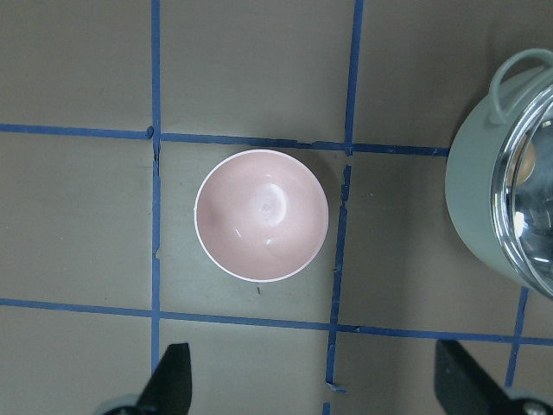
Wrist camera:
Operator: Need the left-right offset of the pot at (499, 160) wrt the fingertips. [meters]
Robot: Best guess: 0.190 m to the right.
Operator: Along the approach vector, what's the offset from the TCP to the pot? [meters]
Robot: 0.214 m ahead.
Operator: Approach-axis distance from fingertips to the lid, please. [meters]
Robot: 0.293 m or so.
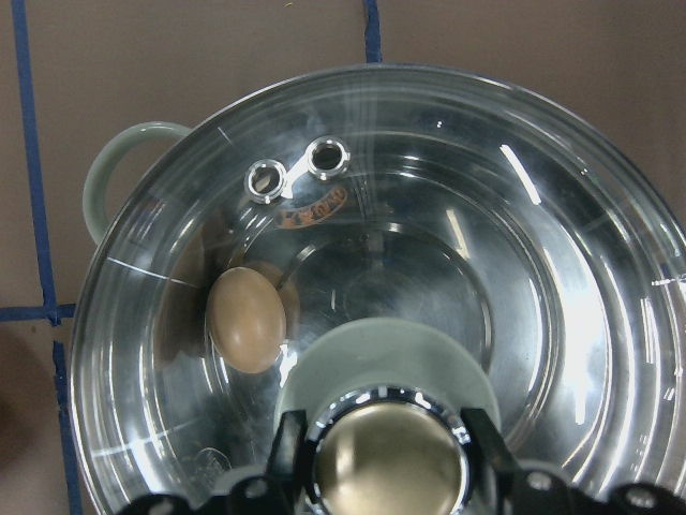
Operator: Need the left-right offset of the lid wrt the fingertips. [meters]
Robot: Best guess: 0.074 m to the right.
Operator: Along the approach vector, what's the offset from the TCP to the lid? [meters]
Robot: 0.081 m ahead.
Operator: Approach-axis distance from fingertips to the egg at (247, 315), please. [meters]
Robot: 0.102 m or so.
